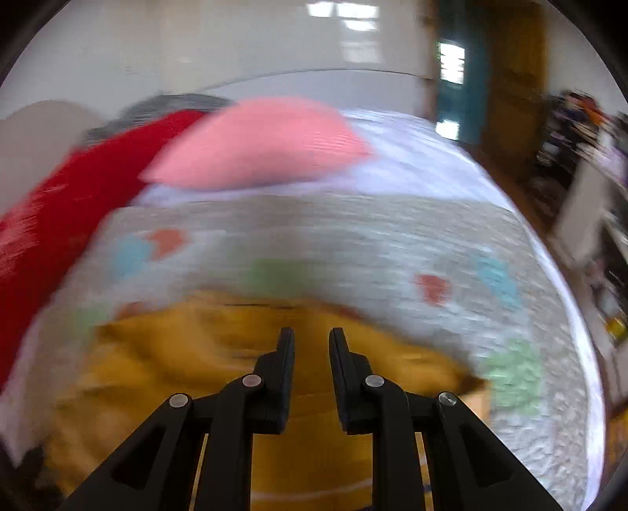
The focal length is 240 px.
Operator: How far off is the point at <303, 170> from whoever took this picture? (in cm)
Robot: 39.0 centimeters
Operator: depth from camera for the point at <306, 238>
(in cm)
Robot: 32.5 centimeters
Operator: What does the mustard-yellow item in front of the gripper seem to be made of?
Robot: It seems to be made of soft fabric.
Operator: Which is farther away in this picture, the point at <240, 258> or the point at <379, 283>?
Robot: The point at <240, 258>
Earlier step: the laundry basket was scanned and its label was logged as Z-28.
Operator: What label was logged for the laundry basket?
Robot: The laundry basket's label was logged as Z-28.
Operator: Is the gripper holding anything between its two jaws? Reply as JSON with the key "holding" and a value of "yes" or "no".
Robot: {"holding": "no"}
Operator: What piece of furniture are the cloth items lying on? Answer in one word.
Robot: Bed
Operator: Seen from the camera, which is farther off, the point at <464, 196> or the garment located at <220, 373>?
Robot: The point at <464, 196>
